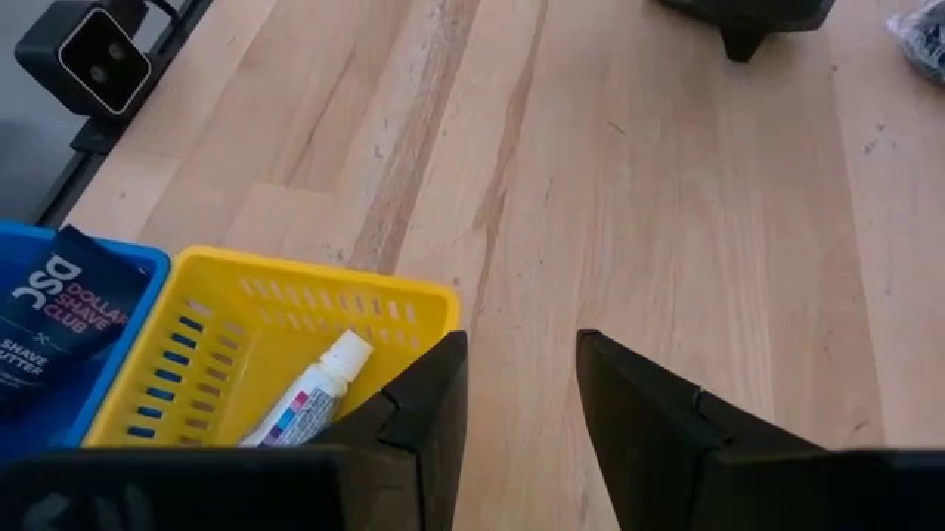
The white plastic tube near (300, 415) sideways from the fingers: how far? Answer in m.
Estimate: 0.080 m to the left.

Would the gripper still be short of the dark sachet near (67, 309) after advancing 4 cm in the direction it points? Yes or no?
yes

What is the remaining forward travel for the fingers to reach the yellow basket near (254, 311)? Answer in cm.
The yellow basket near (254, 311) is 9.7 cm ahead.

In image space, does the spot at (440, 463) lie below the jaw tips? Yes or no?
Yes.

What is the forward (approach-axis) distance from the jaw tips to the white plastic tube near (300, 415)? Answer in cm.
Approx. 6.1 cm.

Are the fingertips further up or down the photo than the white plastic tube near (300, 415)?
The fingertips are further up in the photo.

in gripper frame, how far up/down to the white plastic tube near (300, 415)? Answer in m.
Shift 0.065 m down.

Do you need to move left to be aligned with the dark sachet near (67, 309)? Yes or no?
yes

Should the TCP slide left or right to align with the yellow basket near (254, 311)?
I'd say left.

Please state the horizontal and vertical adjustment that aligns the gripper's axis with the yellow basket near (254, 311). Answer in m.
It's 0.109 m to the left and 0.037 m down in the gripper's frame.

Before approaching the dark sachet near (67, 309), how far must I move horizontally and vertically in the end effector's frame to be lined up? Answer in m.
The alignment correction needed for the dark sachet near (67, 309) in the gripper's frame is 0.171 m to the left and 0.024 m down.

